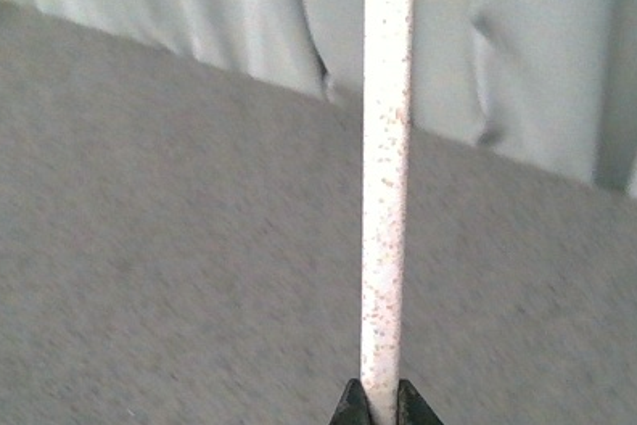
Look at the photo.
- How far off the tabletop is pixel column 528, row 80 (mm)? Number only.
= 62
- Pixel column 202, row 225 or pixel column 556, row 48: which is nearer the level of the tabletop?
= pixel column 202, row 225
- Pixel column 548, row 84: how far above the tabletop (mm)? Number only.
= 64
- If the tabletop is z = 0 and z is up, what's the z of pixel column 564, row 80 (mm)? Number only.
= 70
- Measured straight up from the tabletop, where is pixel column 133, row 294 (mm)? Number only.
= 0
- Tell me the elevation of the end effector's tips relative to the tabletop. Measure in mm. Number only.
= 233
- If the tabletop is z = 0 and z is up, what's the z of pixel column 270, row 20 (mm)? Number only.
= 58
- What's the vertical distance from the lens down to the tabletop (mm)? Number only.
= 321
